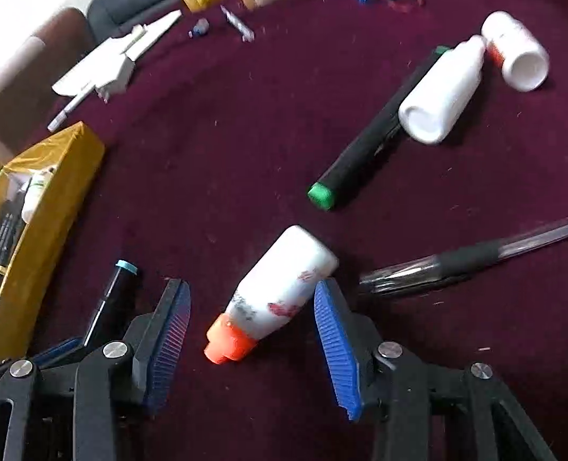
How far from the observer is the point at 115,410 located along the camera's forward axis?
0.056m

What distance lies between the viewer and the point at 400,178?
0.163m

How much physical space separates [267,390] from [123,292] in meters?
0.106

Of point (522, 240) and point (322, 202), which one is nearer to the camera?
point (522, 240)

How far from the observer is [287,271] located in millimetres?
127

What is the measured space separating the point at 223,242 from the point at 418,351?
0.389 feet

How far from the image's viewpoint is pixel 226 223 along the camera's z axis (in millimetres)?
190

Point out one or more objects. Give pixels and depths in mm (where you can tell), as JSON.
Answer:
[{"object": "clear pen", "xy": [490, 255]}, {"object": "green-capped black marker", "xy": [357, 148], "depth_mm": 165}, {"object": "orange cap", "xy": [230, 339], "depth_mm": 132}]

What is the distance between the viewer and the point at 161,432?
0.441 ft

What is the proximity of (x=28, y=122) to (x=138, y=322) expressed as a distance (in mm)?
1554

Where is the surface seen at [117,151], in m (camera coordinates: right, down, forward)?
(-0.165, -0.078, 0.288)

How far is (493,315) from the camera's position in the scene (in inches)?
4.47

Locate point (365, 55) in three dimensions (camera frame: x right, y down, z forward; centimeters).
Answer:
(6.8, -13.5, 22.5)

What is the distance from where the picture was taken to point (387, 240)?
0.491 ft

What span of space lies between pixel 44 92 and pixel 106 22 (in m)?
0.479

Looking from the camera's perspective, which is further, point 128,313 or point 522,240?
point 128,313

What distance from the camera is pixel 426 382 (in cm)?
6.9
